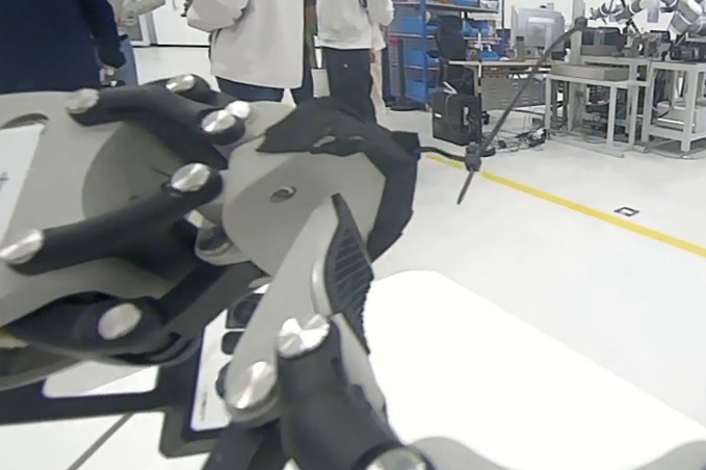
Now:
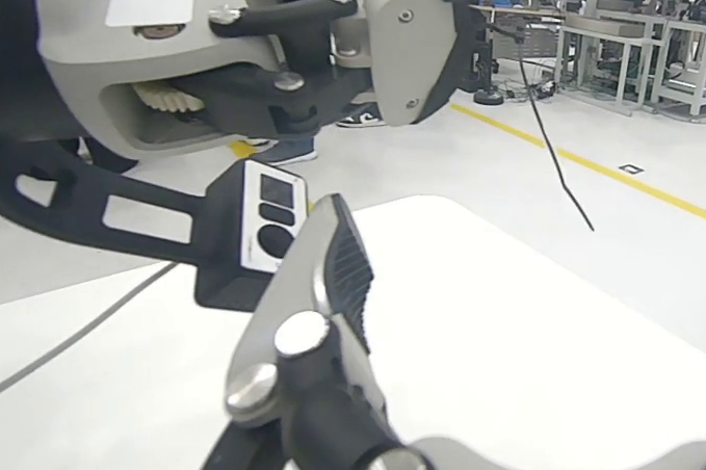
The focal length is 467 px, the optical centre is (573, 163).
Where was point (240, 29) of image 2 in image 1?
moved
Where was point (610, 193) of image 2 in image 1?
[606, 237]
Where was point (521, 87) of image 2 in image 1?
[512, 137]
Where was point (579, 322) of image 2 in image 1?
[568, 398]
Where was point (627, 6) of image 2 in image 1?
[610, 51]
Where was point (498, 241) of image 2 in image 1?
[485, 314]
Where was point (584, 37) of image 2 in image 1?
[571, 84]
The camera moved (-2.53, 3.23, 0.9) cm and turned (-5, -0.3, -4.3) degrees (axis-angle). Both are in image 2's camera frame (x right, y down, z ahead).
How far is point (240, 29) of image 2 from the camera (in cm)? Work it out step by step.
Same point in image 1: it moved, so can't triangulate
Estimated depth ≈ 14.3 cm
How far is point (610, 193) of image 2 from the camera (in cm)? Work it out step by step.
Same point in image 1: (606, 237)
Lens distortion: small
With the camera's turn undone = (606, 237) rotated by (5, 0.3, 4.3) degrees = (604, 198)
Parallax in x = 604 - 610 = -6 px, too small to triangulate
Estimated depth ≈ 250.2 cm
